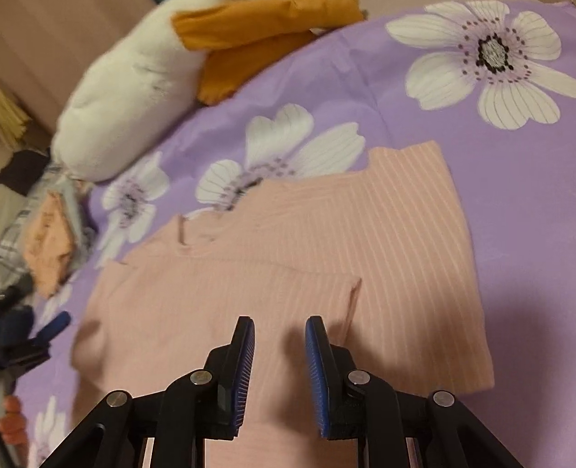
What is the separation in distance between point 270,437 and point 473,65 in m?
0.38

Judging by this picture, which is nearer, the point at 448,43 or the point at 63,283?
the point at 448,43

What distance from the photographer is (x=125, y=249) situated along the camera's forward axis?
0.38m

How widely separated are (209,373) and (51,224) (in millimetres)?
672

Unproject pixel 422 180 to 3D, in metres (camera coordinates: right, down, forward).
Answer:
(0.085, -0.035, 0.163)

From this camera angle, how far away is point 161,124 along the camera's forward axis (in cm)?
38.7

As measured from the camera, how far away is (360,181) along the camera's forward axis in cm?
19.9

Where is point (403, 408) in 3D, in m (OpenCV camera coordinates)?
(0.035, 0.051, 0.067)

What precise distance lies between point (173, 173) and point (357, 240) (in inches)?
12.91

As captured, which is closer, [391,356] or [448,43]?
[391,356]

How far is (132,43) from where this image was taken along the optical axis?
0.29 meters

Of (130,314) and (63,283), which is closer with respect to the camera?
(130,314)

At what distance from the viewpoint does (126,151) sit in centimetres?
41.1

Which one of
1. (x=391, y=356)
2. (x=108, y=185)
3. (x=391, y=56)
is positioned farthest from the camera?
(x=108, y=185)

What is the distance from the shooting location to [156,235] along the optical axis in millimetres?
326

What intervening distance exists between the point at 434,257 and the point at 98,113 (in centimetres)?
47.9

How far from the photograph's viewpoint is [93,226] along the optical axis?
0.53 m

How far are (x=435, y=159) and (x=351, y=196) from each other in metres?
0.07

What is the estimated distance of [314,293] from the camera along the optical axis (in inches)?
6.30

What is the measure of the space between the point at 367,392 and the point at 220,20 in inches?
14.82

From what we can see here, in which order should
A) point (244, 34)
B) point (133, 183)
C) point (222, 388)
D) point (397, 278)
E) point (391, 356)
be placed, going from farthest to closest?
point (133, 183), point (244, 34), point (397, 278), point (391, 356), point (222, 388)

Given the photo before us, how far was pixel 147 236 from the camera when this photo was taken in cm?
36.2

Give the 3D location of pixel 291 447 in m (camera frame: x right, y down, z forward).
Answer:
(0.002, 0.108, 0.113)
